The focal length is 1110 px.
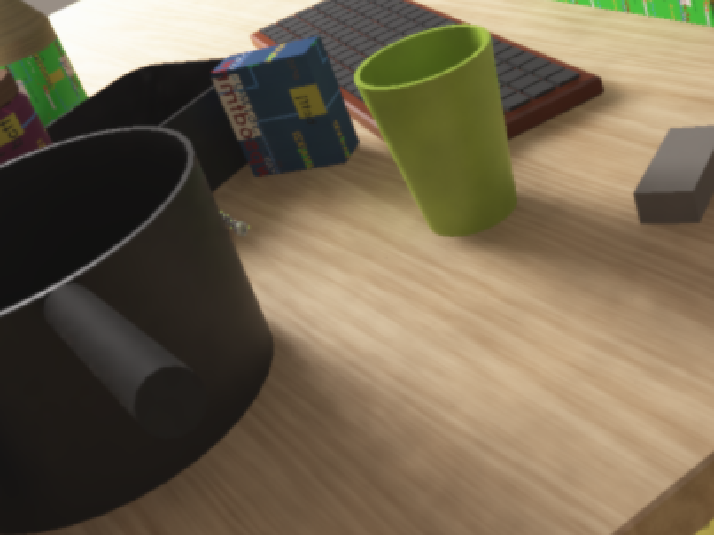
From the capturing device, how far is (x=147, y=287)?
497 millimetres

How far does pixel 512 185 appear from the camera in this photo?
63.2 cm

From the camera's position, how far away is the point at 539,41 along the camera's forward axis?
2.763 feet

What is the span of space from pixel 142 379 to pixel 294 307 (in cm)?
30.7

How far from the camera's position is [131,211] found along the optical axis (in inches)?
25.63

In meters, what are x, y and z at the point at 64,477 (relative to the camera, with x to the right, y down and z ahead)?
(-0.133, 0.096, 0.508)

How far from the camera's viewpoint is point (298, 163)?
78.4 centimetres

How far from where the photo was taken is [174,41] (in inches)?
47.19

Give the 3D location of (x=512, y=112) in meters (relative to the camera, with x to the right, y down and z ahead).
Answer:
(0.100, -0.100, 0.714)

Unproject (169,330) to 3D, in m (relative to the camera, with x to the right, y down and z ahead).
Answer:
(-0.086, 0.029, 0.508)

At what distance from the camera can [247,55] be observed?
0.770 m

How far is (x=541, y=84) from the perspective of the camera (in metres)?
0.730

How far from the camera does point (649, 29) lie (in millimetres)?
791

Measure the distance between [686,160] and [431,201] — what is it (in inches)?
5.46

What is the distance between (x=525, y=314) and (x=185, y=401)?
0.840 ft

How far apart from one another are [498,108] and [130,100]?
0.411 m
